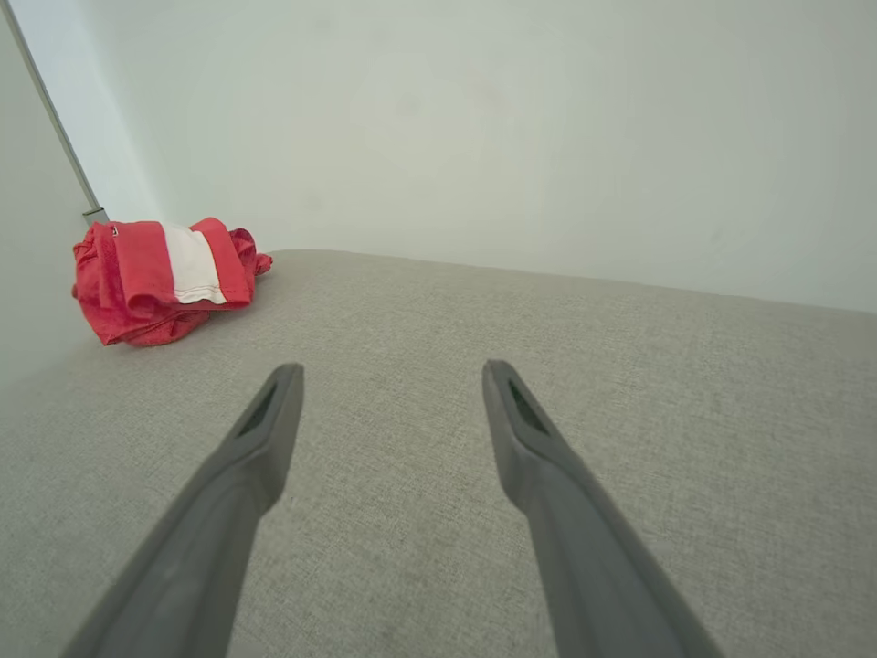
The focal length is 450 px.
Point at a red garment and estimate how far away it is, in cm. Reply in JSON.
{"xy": [163, 272], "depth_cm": 38.9}
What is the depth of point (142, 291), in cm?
36.1
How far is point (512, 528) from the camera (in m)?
0.20
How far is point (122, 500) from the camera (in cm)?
26.1
